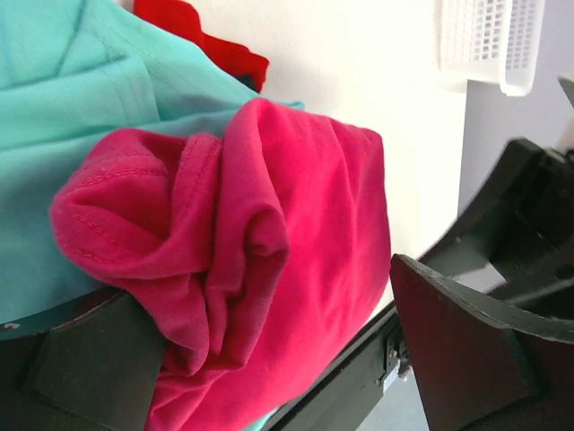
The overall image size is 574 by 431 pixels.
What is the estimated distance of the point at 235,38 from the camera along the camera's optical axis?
0.922ft

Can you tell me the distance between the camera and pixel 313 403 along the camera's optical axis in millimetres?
448

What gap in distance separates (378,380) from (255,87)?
0.519m

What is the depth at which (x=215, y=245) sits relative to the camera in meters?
0.116

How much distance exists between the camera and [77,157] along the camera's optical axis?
134 mm

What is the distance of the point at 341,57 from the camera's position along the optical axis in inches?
15.40

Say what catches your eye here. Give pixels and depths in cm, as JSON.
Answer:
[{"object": "teal shirt", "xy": [90, 108], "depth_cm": 13.6}, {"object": "bunched magenta cloth", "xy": [269, 260], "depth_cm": 11.6}]

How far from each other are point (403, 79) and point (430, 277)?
1.554 ft

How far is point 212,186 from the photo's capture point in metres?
0.117

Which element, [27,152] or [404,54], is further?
[404,54]

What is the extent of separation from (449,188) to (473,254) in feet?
1.766

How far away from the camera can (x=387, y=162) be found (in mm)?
510

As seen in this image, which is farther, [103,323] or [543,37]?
[543,37]

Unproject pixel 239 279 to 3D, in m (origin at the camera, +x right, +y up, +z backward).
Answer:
(-0.016, -0.019, -0.115)

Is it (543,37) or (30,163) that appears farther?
(543,37)

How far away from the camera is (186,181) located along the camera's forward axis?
0.115 meters

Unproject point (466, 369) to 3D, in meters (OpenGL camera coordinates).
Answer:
(0.044, -0.036, -0.086)

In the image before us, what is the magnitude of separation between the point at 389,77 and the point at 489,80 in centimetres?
19.0
